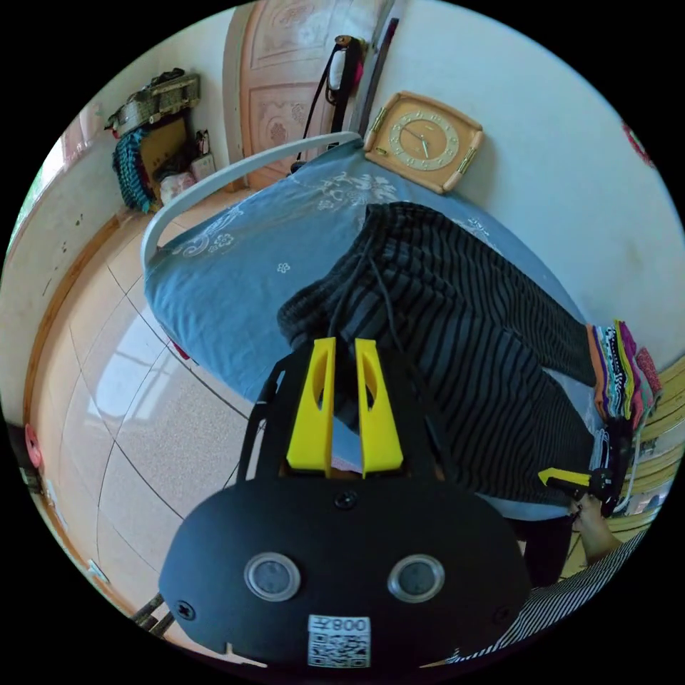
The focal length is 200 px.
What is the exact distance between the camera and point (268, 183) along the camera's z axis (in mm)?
1234

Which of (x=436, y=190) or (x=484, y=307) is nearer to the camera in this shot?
(x=484, y=307)

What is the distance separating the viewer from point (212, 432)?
77.7 centimetres

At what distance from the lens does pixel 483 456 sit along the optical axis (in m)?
0.290

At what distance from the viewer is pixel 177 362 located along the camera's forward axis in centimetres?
85.2

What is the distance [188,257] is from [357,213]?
1.450 ft

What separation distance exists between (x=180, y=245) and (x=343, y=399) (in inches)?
19.68

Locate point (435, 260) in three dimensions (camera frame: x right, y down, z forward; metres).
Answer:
(0.219, -0.208, 0.425)

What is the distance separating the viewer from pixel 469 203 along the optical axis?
26.64 inches

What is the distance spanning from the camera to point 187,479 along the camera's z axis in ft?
2.169

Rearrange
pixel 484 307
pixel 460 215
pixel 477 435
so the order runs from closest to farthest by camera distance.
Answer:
pixel 477 435, pixel 484 307, pixel 460 215

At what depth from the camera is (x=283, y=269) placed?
0.373m

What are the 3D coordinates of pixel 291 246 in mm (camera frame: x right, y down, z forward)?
(-116, -220, 398)

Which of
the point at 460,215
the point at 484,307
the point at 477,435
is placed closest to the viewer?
the point at 477,435

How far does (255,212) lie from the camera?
16.62 inches

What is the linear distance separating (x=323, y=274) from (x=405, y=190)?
553mm

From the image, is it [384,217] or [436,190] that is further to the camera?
[436,190]

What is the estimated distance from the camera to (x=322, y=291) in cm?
32.6

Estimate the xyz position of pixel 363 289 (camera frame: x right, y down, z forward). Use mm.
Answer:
(32, -97, 327)

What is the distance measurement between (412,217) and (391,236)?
117mm

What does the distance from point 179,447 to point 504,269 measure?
1.556m

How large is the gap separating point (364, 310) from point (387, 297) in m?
0.052

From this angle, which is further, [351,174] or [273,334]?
[351,174]
